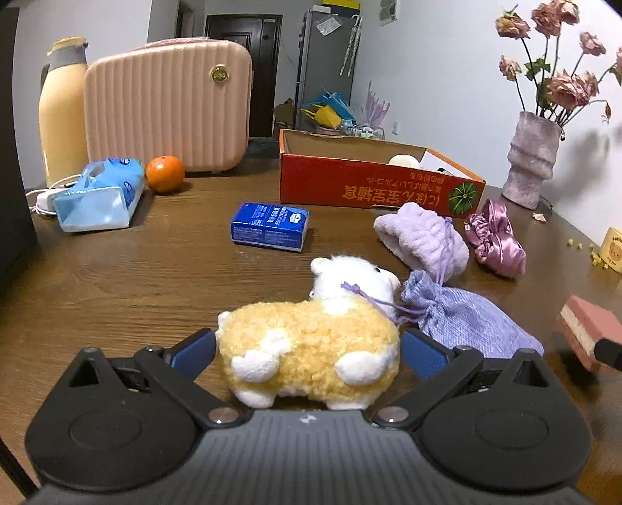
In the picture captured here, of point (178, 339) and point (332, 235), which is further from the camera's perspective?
point (332, 235)

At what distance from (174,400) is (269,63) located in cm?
483.4

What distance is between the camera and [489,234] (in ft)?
1.052

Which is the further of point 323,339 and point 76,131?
point 76,131

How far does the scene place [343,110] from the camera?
2.258 m

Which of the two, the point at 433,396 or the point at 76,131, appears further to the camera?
the point at 76,131

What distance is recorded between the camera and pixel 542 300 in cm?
26.3

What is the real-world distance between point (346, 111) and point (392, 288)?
2.389 m

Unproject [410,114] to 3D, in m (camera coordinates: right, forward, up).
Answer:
(0.623, 1.565, 0.901)

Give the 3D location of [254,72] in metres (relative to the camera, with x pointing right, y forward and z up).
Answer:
(-0.850, 3.791, 2.915)

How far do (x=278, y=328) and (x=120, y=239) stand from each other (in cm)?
25.7

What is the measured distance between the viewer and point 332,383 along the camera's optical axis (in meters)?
0.125

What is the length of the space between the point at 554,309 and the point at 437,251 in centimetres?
18.5

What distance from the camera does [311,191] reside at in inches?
15.14

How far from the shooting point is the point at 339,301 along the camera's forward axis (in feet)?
0.482

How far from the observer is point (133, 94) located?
0.350m

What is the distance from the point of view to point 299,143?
0.556 metres
